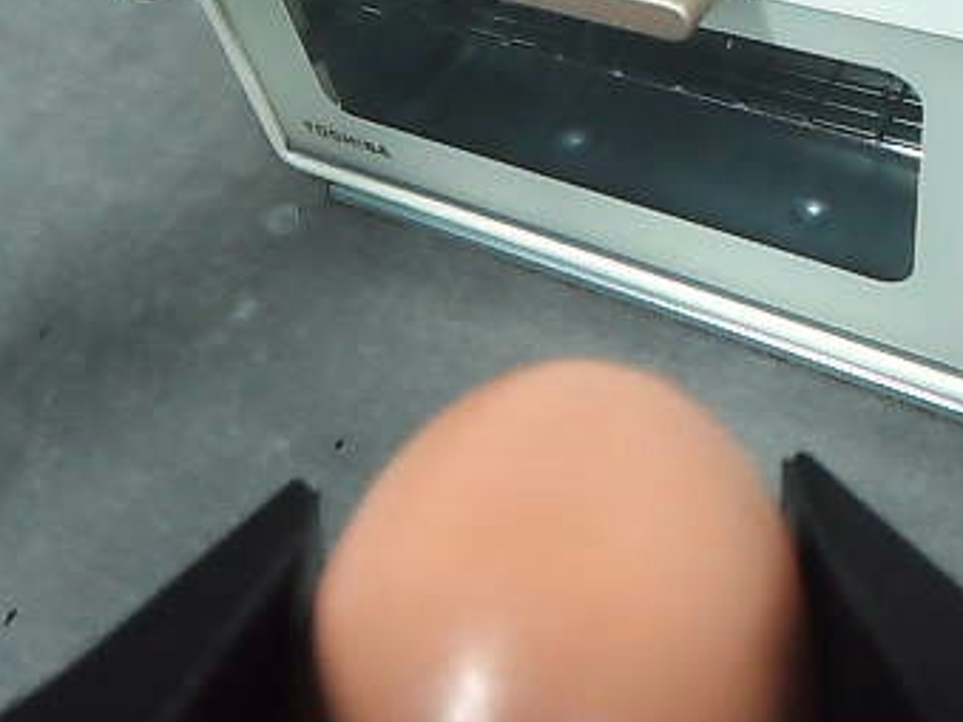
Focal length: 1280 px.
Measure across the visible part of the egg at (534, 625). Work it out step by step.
True size ~ 3.8 cm
Edge pixels: (313, 625), (802, 625)
Apparent size = 802 - 313 = 489 px
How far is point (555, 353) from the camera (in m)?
0.472
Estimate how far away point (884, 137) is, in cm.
47.7
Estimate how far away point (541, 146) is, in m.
0.514
